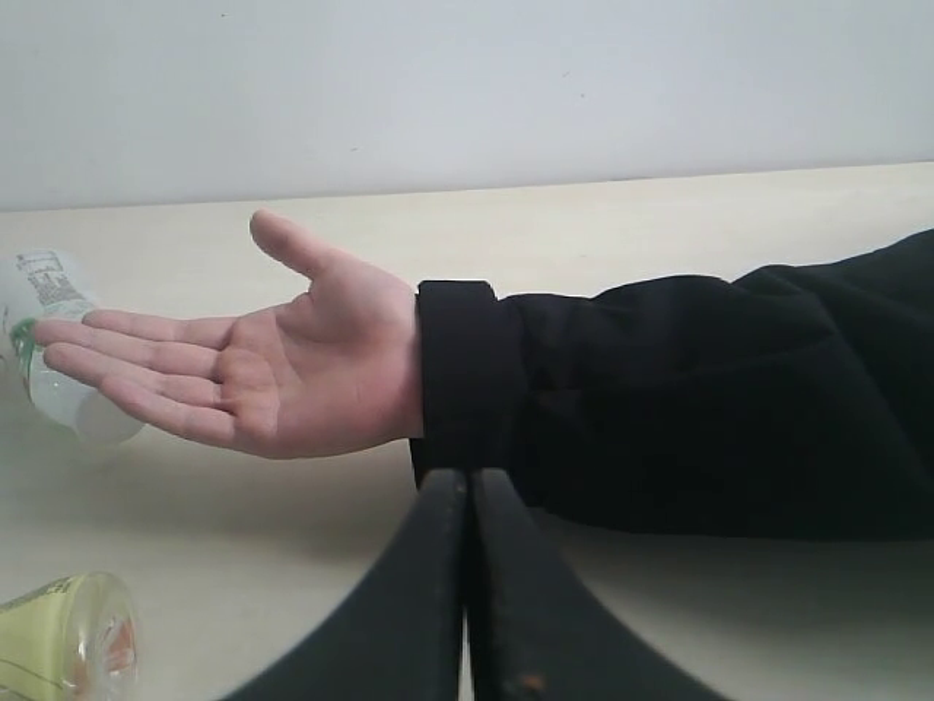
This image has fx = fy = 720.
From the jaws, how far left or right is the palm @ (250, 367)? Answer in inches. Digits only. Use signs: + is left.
3.6
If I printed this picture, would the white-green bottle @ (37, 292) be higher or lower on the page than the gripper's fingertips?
higher
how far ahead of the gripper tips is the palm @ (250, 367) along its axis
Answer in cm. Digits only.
17.9
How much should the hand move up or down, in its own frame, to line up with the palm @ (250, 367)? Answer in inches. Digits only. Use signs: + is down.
2.0
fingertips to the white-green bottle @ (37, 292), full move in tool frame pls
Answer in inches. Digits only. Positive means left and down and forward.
9.9, 2.4, 12.2
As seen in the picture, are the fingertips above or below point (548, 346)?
below
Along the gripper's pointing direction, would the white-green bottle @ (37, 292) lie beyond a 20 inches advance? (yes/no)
no
